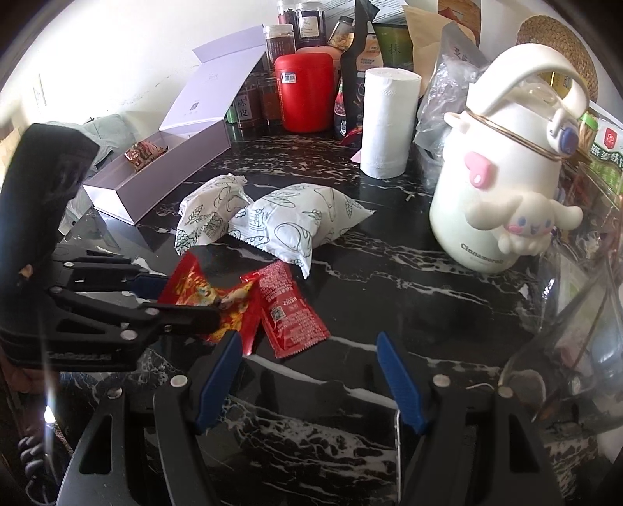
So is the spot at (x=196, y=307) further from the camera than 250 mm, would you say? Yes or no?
no
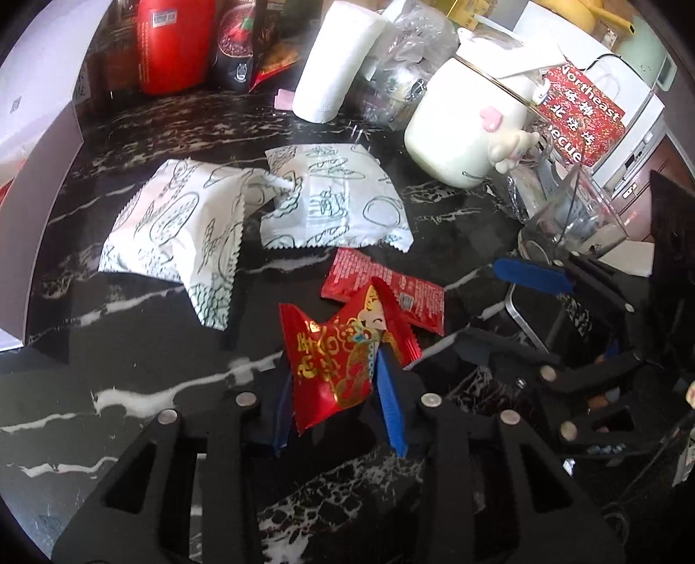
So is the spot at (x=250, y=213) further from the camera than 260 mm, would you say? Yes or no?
no
